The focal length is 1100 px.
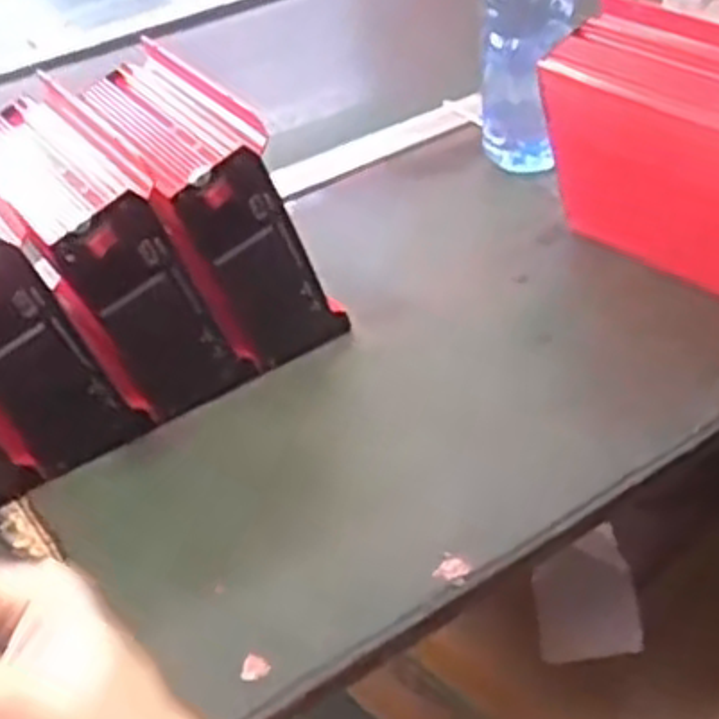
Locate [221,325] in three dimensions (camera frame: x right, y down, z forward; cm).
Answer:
(-7.9, -2.0, 64.1)

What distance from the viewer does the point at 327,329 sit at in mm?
678

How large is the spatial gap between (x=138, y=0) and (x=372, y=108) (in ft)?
1.11

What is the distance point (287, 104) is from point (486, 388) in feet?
2.27

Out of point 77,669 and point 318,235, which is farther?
point 318,235

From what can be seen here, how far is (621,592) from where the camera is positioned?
34.05 inches

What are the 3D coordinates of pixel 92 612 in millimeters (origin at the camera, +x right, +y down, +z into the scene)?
(-79, 75, 331)

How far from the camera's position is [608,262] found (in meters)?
0.74

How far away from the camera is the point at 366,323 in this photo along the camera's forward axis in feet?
2.28

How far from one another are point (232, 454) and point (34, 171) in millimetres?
208

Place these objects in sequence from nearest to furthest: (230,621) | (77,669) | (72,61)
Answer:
(77,669) < (230,621) < (72,61)

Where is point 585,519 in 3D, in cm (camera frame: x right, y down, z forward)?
(11.6, 8.2, 55.8)

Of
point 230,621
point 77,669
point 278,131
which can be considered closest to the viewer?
point 77,669

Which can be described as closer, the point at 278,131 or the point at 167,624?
the point at 167,624

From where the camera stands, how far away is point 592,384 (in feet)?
2.10

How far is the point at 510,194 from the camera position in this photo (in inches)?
32.93

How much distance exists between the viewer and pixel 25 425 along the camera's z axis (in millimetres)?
609

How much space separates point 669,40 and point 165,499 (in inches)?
15.78

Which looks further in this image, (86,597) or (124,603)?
(124,603)

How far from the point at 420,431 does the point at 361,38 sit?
62.4 centimetres

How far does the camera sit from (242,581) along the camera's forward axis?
1.802 feet

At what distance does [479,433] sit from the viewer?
61.7 cm

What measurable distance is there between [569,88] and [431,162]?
8.59 inches
